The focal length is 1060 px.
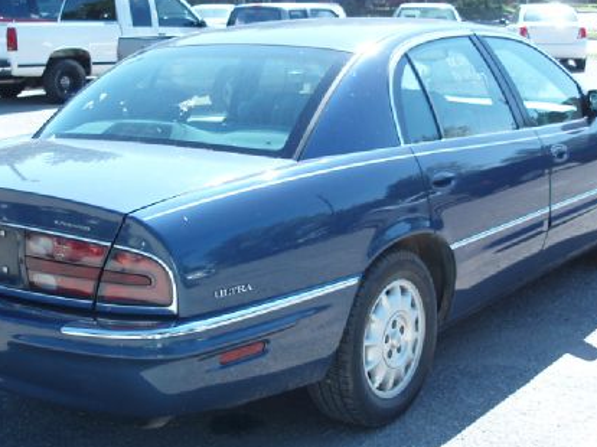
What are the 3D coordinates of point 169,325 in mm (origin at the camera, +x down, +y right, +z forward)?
(322, -408, 3357)

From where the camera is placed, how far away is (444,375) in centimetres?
491

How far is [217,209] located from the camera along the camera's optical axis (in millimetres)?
3510

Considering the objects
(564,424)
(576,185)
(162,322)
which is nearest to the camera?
(162,322)

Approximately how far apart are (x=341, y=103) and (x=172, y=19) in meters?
14.7

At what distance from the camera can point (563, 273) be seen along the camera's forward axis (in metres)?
6.69

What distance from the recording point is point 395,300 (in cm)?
421

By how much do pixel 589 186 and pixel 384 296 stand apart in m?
2.09

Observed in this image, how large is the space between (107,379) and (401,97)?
6.07 ft

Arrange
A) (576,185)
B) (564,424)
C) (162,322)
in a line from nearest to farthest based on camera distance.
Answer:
(162,322)
(564,424)
(576,185)

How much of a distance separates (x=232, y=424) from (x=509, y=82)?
2.24 meters

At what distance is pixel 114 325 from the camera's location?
134 inches

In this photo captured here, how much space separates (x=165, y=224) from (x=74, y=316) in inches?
17.4

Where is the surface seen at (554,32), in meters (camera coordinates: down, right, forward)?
(-4.52, 6.06, 25.37)

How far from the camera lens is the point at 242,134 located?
418 cm

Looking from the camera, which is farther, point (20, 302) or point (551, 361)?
point (551, 361)

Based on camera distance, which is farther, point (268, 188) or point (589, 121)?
point (589, 121)

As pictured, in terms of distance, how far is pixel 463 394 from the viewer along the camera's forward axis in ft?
15.4

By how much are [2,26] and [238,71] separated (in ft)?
41.9

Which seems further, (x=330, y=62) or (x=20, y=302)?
(x=330, y=62)

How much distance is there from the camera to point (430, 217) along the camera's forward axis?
14.2 ft

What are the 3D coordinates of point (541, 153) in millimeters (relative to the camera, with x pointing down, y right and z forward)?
(-342, 1188, 5239)

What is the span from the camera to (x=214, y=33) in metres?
5.10
